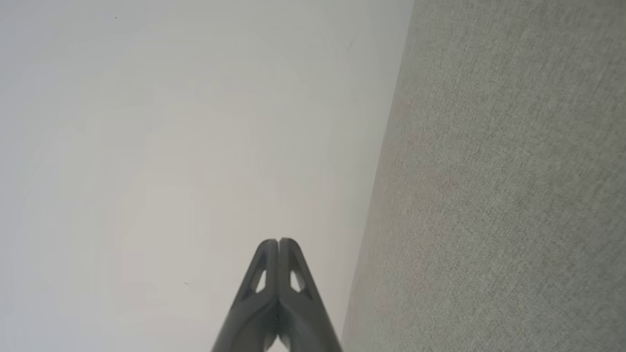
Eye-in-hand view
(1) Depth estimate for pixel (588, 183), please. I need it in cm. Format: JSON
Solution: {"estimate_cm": 13.3}
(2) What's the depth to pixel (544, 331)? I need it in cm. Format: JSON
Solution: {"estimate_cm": 14.6}
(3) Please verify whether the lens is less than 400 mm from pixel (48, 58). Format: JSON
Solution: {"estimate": false}
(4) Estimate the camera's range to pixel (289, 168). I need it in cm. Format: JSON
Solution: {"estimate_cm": 62.1}
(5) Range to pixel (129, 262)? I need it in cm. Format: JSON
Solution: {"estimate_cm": 64.5}
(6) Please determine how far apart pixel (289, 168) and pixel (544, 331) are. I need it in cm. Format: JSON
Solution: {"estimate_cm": 50.3}
